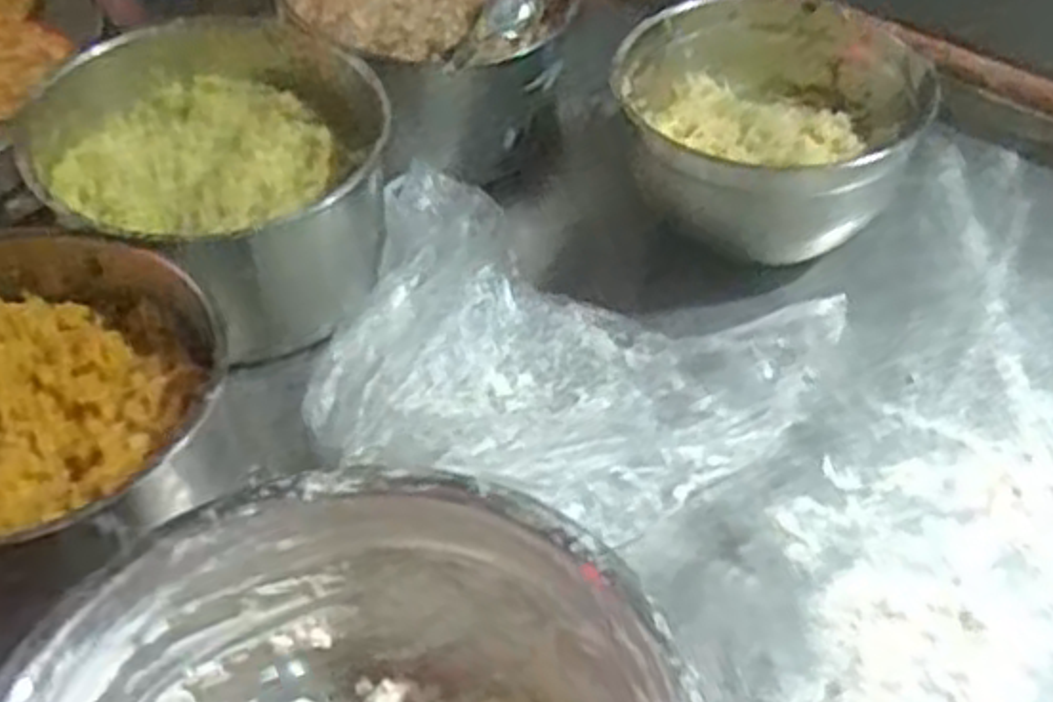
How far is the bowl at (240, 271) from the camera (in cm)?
76.2
